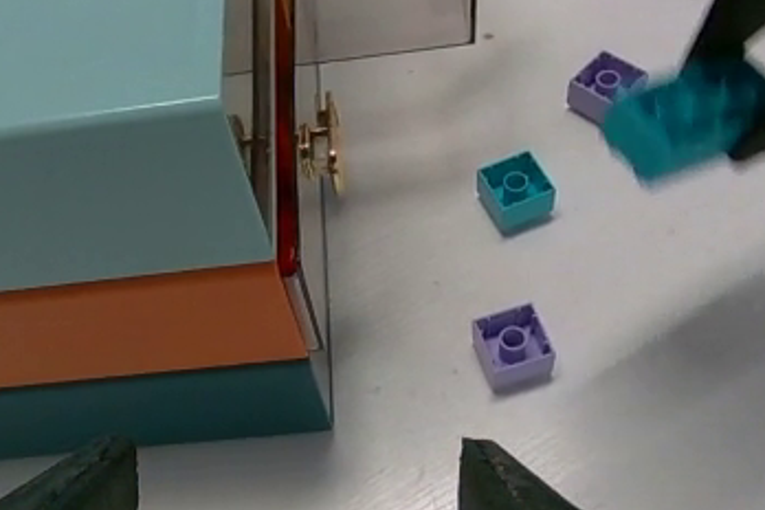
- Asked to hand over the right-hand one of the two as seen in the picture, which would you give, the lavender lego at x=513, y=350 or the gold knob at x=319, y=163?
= the lavender lego
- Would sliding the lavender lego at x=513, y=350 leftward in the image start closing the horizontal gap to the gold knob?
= yes
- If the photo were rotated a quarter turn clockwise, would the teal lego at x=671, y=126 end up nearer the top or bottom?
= bottom
